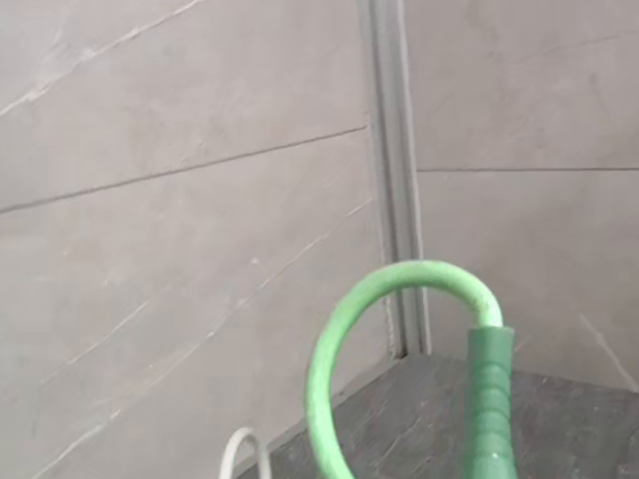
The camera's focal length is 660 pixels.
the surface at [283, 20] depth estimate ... 24.1 inches.
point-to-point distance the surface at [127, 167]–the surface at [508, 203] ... 14.1 inches.
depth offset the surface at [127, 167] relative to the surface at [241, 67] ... -3.0 inches.
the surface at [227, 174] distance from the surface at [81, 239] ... 5.3 inches.
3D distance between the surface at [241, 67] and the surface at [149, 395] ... 10.1 inches.
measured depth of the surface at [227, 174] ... 22.4 inches.
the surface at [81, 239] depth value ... 18.8 inches.
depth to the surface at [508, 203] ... 25.8 inches.
